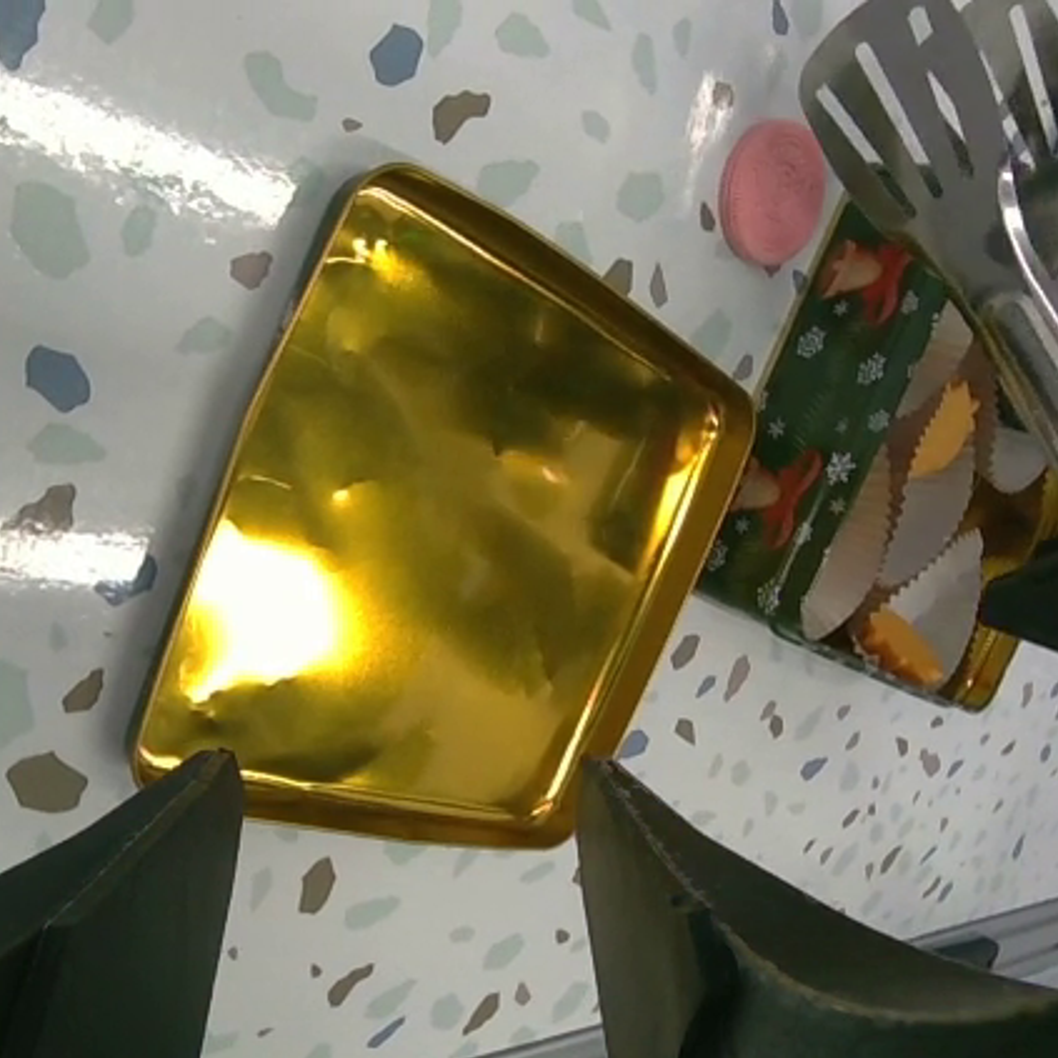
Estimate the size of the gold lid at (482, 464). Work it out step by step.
True size ≈ 17.9 cm
Opposite edges: (330, 826), (570, 259)
Apparent size = √((570 − 330)² + (826 − 259)²) = 616 px
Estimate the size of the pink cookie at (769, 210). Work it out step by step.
True size ≈ 4.5 cm
Opposite edges: (762, 267), (781, 121)
Apparent size = √((781 − 762)² + (267 − 121)²) = 147 px
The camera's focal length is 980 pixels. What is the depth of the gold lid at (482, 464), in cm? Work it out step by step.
Depth = focal length × true size ÷ apparent size = 980 × 17.9 ÷ 616 = 28.5 cm
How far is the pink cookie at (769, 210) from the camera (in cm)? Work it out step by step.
Depth = focal length × true size ÷ apparent size = 980 × 4.5 ÷ 147 = 30.0 cm
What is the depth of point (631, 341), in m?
0.305
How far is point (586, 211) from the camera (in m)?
0.285
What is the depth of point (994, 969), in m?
0.700
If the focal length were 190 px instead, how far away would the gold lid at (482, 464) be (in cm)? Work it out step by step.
Depth = focal length × true size ÷ apparent size = 190 × 17.9 ÷ 616 = 5.5 cm
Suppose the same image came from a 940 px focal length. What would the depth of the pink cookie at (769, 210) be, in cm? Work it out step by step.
Depth = focal length × true size ÷ apparent size = 940 × 4.5 ÷ 147 = 28.8 cm
